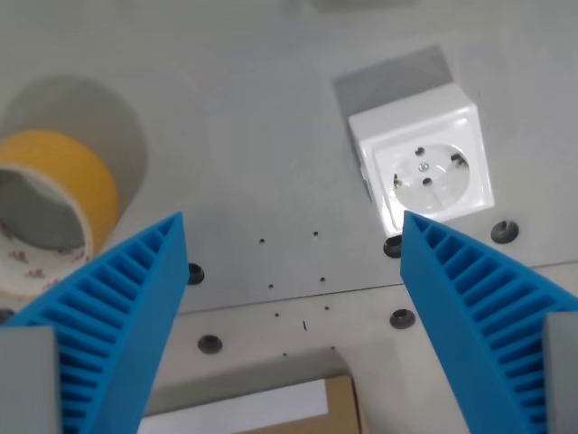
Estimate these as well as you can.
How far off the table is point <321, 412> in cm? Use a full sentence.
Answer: Point <321, 412> is 3.6 cm above the table.
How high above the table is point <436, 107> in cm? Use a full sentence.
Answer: Measured up from the table, point <436, 107> is at 3.2 cm.
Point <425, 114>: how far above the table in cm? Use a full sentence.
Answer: Measured up from the table, point <425, 114> is at 3.8 cm.
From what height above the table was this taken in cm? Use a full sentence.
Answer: The camera is 31.8 cm above the table.
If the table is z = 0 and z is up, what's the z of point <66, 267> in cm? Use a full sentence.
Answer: Point <66, 267> is 2.7 cm above the table.
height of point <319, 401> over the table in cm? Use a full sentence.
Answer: Point <319, 401> is 2.5 cm above the table.
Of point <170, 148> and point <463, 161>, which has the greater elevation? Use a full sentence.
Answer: The one that's higher is point <463, 161>.
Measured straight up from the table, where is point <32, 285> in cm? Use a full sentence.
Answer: Point <32, 285> is 4.2 cm above the table.
